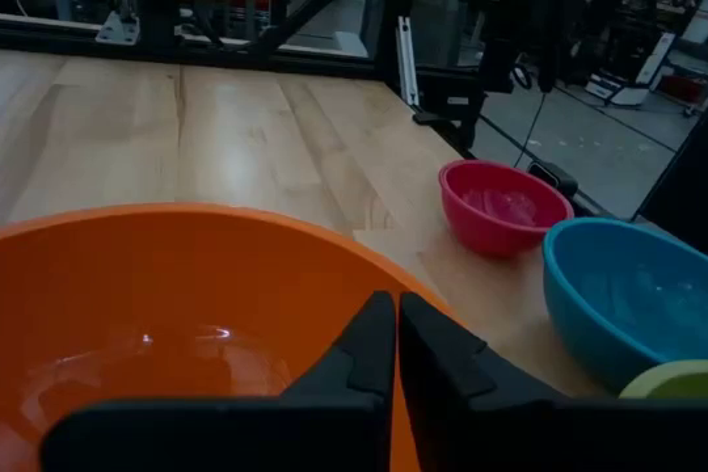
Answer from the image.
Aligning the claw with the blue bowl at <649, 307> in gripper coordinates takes 20 centimeters right and 10 centimeters down.
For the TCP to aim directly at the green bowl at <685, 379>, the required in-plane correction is 13 centimeters right and 7 centimeters down.
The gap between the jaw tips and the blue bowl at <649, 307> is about 28 centimeters.
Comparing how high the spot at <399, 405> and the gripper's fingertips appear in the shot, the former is lower.
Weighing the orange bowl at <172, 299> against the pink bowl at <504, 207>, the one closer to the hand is the orange bowl.
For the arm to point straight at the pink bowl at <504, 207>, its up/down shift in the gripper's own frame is 5 centimeters down.
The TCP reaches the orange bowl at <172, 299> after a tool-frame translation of 11 centimeters left, 4 centimeters down and 9 centimeters forward.
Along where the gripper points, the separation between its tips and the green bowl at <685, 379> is 6 centimeters.
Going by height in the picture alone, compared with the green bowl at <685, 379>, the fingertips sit higher.
